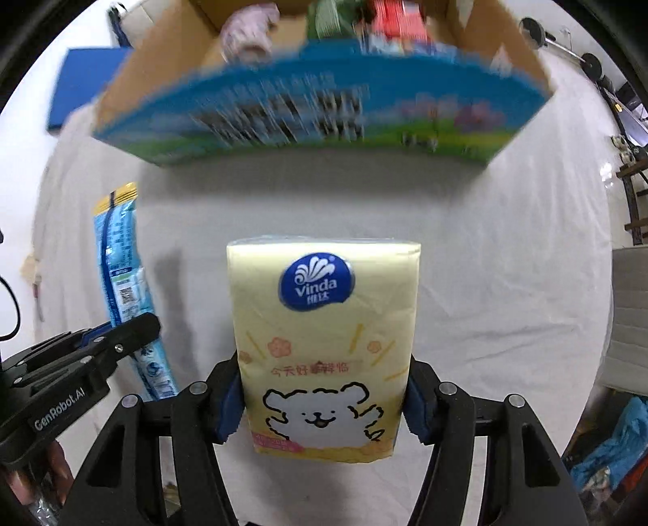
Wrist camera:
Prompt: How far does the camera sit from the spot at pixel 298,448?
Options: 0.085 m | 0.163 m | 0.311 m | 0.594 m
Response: 0.085 m

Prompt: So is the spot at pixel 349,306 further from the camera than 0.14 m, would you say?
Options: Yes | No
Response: No

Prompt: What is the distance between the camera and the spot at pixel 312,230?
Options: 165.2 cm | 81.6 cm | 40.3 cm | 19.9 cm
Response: 19.9 cm

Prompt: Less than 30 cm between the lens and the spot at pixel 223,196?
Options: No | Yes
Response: Yes

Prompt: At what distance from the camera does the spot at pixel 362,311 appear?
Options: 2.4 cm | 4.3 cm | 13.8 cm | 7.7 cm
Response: 7.7 cm

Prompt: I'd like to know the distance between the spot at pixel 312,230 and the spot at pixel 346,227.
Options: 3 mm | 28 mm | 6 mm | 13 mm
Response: 28 mm

